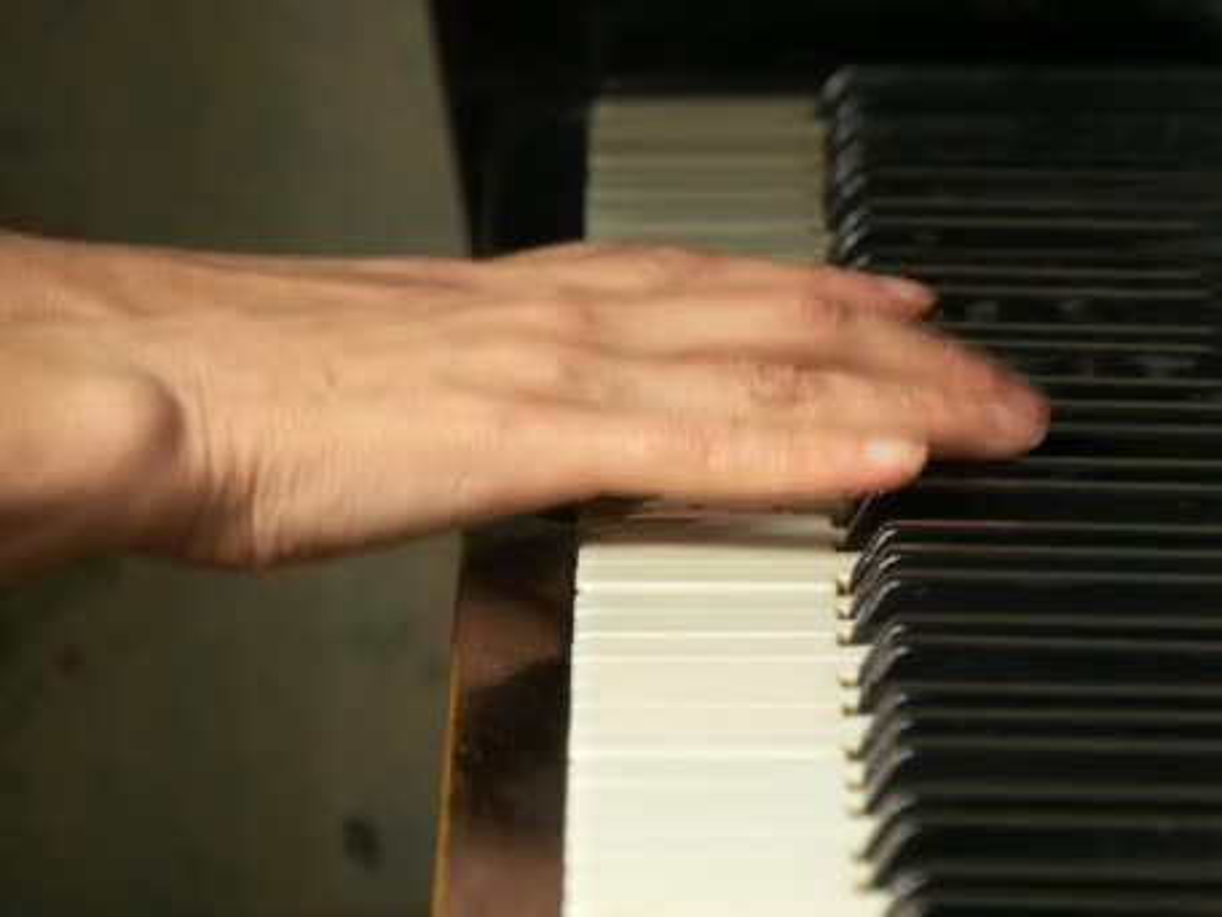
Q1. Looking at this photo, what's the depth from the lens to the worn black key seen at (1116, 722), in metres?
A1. 0.536

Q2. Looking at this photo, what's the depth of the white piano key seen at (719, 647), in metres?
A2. 0.561

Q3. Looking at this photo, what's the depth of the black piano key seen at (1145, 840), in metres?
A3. 0.519

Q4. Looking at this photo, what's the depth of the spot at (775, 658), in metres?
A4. 0.558

